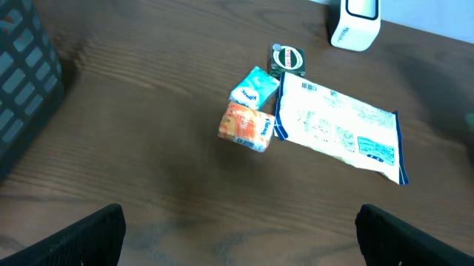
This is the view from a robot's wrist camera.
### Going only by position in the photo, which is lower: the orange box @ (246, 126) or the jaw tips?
The jaw tips

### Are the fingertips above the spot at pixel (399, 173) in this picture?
No

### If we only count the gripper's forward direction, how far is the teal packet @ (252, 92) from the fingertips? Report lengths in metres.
0.289 m

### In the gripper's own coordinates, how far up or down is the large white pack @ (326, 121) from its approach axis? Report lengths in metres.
Down by 0.071 m

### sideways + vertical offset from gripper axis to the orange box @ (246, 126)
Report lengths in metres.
Right by 0.011 m and down by 0.071 m

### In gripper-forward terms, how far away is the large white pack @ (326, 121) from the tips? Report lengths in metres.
0.262 m

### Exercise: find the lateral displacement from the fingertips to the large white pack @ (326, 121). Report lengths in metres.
Right by 0.132 m

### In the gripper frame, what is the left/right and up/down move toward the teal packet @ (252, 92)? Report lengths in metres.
Right by 0.021 m and down by 0.035 m

